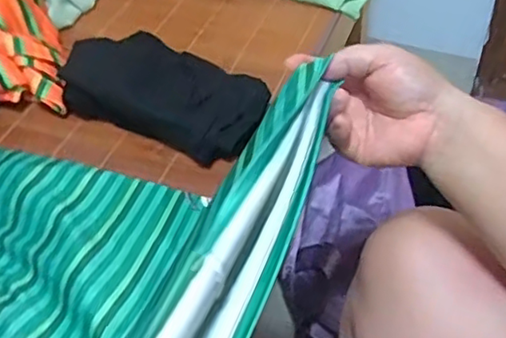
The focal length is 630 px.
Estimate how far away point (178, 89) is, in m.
0.60
